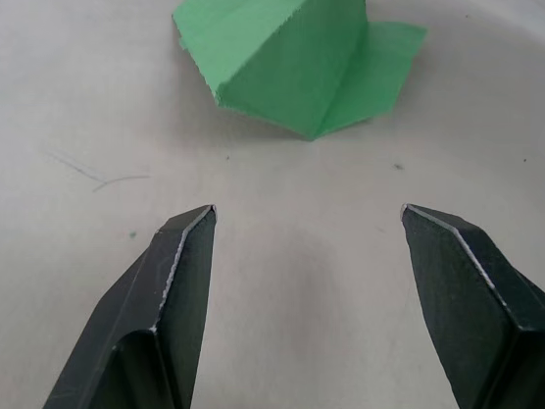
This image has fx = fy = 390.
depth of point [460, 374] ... 6.9 centimeters
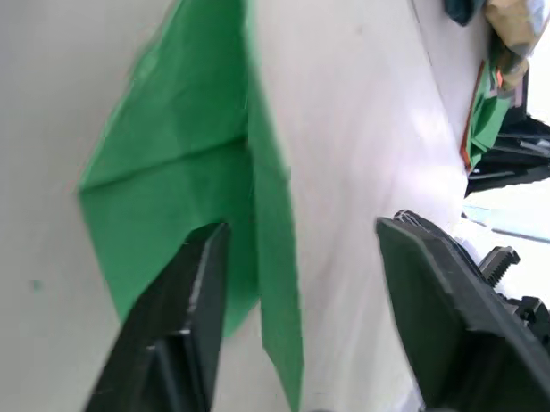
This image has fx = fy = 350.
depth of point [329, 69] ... 17.6 centimeters
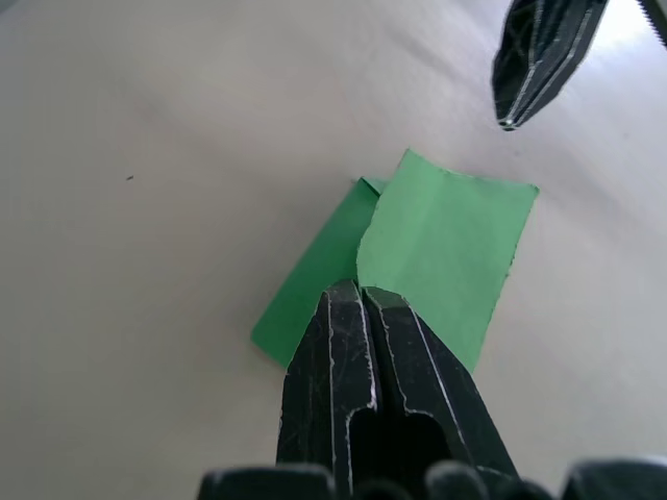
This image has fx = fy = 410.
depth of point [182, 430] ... 9.4 centimeters
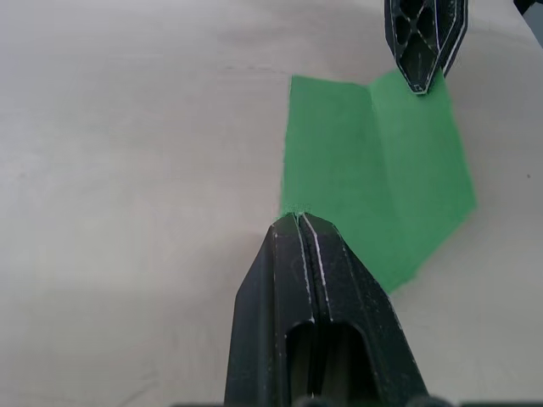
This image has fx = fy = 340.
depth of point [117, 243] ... 12.1 centimeters
